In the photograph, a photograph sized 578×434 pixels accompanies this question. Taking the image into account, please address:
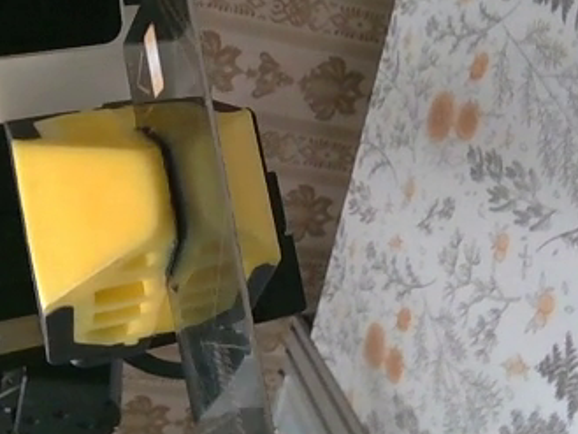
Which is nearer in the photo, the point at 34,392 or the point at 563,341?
the point at 34,392

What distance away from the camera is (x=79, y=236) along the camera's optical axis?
4.82 inches

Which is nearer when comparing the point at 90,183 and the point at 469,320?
the point at 90,183

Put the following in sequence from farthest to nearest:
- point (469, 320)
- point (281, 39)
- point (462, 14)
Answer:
1. point (281, 39)
2. point (462, 14)
3. point (469, 320)

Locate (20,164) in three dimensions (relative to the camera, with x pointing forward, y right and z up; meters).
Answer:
(0.126, -0.051, 0.010)

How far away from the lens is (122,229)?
0.12 m

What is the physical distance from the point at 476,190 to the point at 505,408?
0.484 ft

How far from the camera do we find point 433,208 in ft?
1.77

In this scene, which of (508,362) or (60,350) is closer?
(60,350)

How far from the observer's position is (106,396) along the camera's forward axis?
11.22 inches

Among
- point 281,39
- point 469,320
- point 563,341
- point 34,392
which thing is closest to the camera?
point 34,392

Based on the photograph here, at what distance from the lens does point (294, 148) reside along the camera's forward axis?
74.6 cm

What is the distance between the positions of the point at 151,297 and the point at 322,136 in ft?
2.04

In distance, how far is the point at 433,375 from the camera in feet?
1.66

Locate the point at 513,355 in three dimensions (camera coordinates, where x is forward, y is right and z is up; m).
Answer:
(0.425, 0.135, -0.084)

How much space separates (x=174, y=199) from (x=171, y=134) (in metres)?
0.01

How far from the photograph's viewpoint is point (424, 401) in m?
0.51

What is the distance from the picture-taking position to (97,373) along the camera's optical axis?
0.916ft

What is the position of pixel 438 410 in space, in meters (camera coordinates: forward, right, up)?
(0.494, 0.105, -0.137)

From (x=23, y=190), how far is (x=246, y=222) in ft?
0.14

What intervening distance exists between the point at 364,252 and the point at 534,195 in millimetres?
241

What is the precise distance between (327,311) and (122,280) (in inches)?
23.57

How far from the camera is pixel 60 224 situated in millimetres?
124
